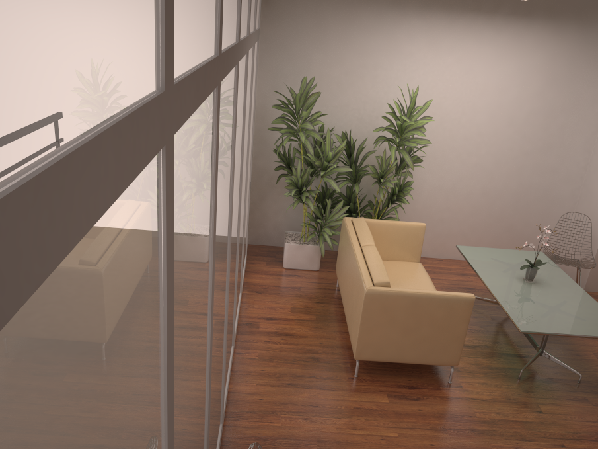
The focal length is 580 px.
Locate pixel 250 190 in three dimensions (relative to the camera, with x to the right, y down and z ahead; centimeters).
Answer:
(-53, -37, 644)

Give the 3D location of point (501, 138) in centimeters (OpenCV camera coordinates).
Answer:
(234, -98, 700)

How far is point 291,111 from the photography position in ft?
20.0

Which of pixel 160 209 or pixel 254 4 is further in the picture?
pixel 254 4

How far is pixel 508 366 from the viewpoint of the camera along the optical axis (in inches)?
200

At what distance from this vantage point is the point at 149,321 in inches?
43.0

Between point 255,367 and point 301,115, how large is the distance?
270 centimetres

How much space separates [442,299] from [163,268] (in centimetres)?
359

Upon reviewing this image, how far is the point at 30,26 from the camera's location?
1.66 ft

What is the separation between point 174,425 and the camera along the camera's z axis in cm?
145

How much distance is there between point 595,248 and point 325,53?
12.3 feet

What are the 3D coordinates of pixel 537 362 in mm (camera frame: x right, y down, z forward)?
(2141, 1238, 5196)

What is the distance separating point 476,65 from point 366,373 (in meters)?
3.83

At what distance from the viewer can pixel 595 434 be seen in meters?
4.26

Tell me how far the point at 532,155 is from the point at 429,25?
194 cm

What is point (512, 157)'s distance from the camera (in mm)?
7077

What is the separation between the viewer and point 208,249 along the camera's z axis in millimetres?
2169

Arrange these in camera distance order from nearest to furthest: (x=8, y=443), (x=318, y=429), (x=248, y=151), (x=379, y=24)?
1. (x=8, y=443)
2. (x=318, y=429)
3. (x=248, y=151)
4. (x=379, y=24)

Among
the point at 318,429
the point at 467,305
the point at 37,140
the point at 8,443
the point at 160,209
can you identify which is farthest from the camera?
the point at 467,305

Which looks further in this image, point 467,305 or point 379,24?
point 379,24

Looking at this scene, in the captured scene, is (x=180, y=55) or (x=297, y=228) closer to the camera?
(x=180, y=55)

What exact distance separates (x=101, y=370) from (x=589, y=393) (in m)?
4.99

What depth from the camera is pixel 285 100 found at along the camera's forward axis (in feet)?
22.3
